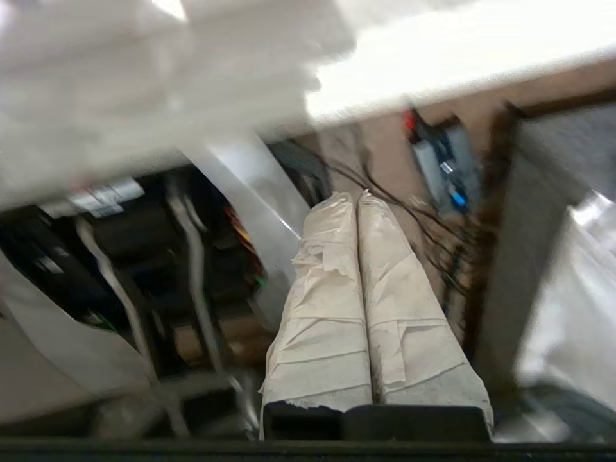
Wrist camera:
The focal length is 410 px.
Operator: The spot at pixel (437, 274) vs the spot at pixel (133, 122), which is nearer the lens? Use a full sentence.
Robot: Comparing the spot at pixel (437, 274) and the spot at pixel (133, 122), the smaller distance from the camera belongs to the spot at pixel (133, 122).
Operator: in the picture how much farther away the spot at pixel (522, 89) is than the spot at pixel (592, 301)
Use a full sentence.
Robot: From the viewpoint, the spot at pixel (522, 89) is farther than the spot at pixel (592, 301) by approximately 0.168 meters.
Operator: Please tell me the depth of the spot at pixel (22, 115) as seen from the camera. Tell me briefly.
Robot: The spot at pixel (22, 115) sits 0.436 meters from the camera.
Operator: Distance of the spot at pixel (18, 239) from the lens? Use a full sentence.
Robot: The z-distance from the camera to the spot at pixel (18, 239) is 0.583 meters.
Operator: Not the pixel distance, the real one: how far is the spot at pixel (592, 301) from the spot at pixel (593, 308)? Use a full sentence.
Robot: The direct distance between the spot at pixel (592, 301) and the spot at pixel (593, 308) works out to 0.013 meters.
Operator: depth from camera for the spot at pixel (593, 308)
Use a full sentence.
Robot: The spot at pixel (593, 308) is at a depth of 0.604 meters.
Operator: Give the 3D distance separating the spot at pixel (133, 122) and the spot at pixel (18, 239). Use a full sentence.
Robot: The straight-line distance between the spot at pixel (133, 122) and the spot at pixel (18, 239) is 0.277 meters.
